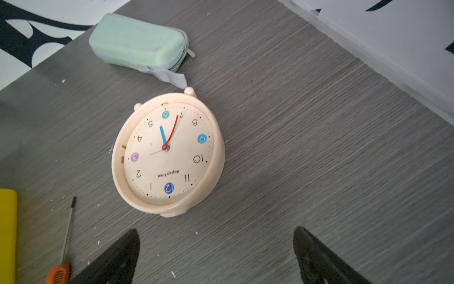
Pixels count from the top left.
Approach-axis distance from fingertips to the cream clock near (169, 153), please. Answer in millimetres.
88
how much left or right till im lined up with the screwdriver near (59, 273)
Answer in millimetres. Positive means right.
-178
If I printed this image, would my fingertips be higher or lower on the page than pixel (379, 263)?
higher
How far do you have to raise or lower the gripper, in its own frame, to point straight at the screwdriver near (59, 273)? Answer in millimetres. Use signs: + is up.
-116
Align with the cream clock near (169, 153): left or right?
left
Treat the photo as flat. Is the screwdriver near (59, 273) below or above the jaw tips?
below
